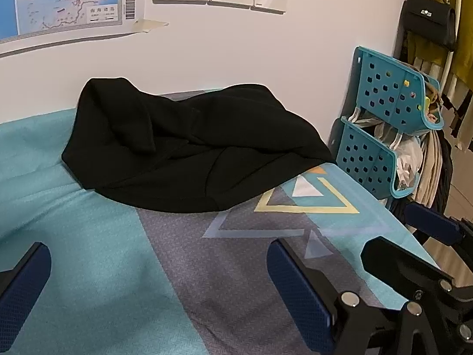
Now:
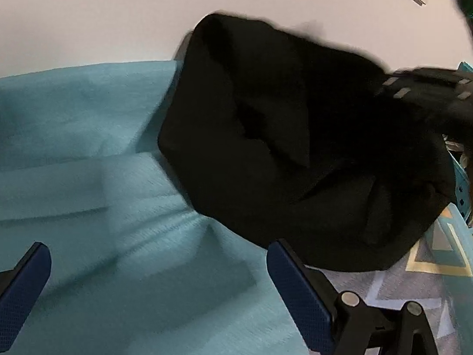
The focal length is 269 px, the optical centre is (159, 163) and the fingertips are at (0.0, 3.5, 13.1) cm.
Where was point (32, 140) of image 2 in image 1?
out of view
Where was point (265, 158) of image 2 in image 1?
[126, 156]
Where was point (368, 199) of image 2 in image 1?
[212, 166]
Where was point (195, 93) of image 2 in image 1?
[84, 127]
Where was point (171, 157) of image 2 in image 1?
[68, 162]
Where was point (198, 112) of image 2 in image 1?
[86, 137]
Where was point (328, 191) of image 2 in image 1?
[172, 164]
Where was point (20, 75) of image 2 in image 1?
out of view
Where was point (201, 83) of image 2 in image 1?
[88, 121]
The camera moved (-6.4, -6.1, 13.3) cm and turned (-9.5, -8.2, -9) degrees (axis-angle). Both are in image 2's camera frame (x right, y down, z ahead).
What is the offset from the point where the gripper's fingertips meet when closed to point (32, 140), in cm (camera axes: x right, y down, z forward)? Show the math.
Same point in image 1: out of view, so can't triangulate
Depth by eye ~ 22.0 cm
Right of the camera ~ -11.3 cm
Down from the camera ~ -2.1 cm
From the fingertips = (right, down, depth) - fingertips = (-11.3, -2.1, 22.0) - (0.0, 3.5, 13.1) = (-11.3, -5.6, 8.9) cm
Would the fingertips close on that exact spot? no
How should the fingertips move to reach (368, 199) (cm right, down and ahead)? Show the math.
Same point in image 1: (212, 166)
Lens distortion: too large to triangulate
Depth by eye ~ 16.3 cm
Right of the camera ~ 16.6 cm
Down from the camera ~ 2.8 cm
From the fingertips = (right, down, depth) - fingertips = (16.6, 2.8, 16.3) - (0.0, 3.5, 13.1) = (16.6, -0.7, 3.2) cm
Would the fingertips close on that exact spot? no
